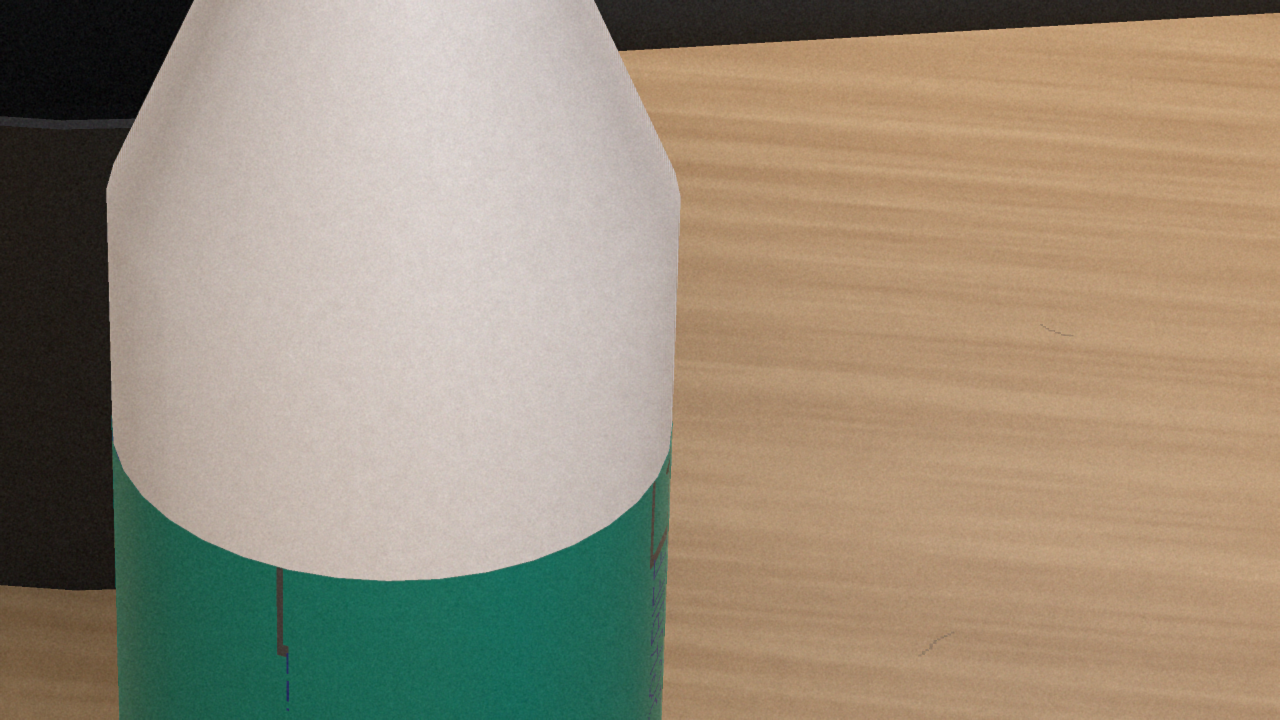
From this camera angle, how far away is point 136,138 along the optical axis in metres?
0.75

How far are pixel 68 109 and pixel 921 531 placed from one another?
21.2cm

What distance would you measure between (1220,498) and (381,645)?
0.32m

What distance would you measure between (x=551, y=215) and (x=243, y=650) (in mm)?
75

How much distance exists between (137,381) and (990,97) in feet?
1.41

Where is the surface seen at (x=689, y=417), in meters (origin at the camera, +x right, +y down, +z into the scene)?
(0.009, 0.011, 1.055)

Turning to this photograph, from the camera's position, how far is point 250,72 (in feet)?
2.39

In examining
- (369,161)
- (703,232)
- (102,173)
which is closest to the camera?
(369,161)

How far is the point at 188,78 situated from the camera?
738 mm

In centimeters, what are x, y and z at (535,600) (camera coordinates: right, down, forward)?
(-1.4, 3.2, 75.5)

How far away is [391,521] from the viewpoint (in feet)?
2.43

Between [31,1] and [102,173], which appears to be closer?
[102,173]

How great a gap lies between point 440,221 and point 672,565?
0.30 metres

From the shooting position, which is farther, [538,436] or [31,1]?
[31,1]

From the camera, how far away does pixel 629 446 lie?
757mm

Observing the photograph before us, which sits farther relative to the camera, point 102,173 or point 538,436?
point 102,173

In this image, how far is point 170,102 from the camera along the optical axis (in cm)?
74.2

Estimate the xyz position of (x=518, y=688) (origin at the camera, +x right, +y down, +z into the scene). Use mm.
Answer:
(-16, 44, 762)

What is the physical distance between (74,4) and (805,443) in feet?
0.59

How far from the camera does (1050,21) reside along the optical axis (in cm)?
99.4

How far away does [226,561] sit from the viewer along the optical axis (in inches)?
29.63

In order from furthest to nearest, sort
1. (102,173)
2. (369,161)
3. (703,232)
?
(703,232), (102,173), (369,161)

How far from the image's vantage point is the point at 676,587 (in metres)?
1.01
